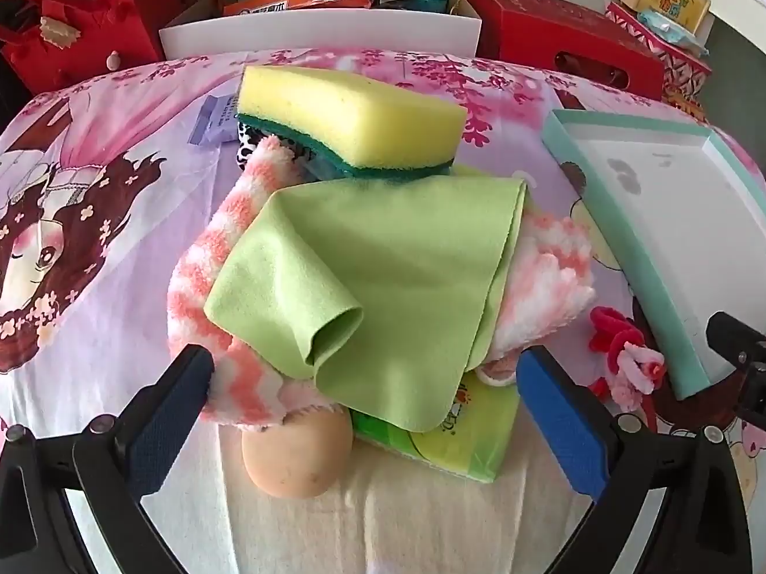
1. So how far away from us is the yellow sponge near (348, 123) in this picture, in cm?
roughly 11.9 cm
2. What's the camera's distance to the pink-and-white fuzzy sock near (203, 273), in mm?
roughly 135 mm
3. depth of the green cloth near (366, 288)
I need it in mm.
roughly 127 mm
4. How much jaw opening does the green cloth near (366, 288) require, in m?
roughly 0.092 m
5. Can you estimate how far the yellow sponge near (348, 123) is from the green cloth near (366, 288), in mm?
roughly 59 mm
